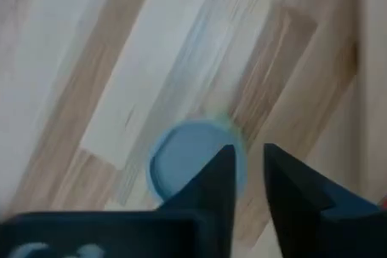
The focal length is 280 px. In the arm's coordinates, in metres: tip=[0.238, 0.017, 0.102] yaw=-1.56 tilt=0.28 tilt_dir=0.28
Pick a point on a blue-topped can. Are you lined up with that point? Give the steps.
Blue-topped can: pixel (188, 168)
Spot straight below the gripper: (246, 118)
Offset right in the picture ≈ -0.040 m
Offset up in the picture ≈ -0.029 m
Picture right, in the arm's axes = (cos(yaw), sin(yaw)) = (cos(-1.56), sin(-1.56)) = (0.011, -1.000)
Picture up, in the arm's axes = (-sin(yaw), cos(yaw)) = (1.000, 0.011)
Move = offset right * picture right + offset up * picture up = -0.040 * (0.011, -1.000) + (-0.029) * (1.000, 0.011) = (-0.029, 0.040) m
Target = tip + move = (0.238, 0.017) + (-0.029, 0.040) = (0.209, 0.057) m
Distance to move = sqrt((-0.029)^2 + 0.040^2) = 0.049 m
Lined up (within 0.02 m)? 0.049 >= 0.02, so no
